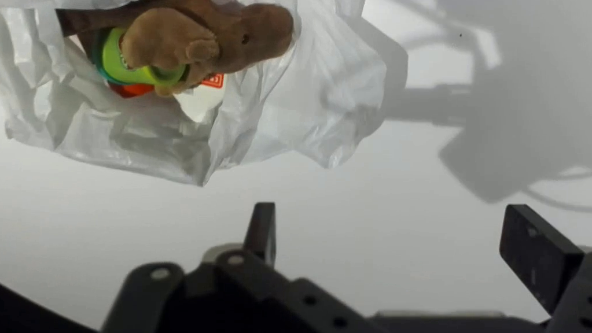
Q: Q: distance between the brown plush at (262, 36) and the point at (490, 156)? Use centimetres. Answer in JSON.
A: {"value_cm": 25.7}
Q: is the point at (490, 156) nearer to camera compared to the brown plush at (262, 36)
Answer in JSON.
A: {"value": false}
Q: Now find how far the point at (352, 109) is from the point at (558, 186). Use centimetres. Answer in JSON.
A: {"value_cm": 24.1}
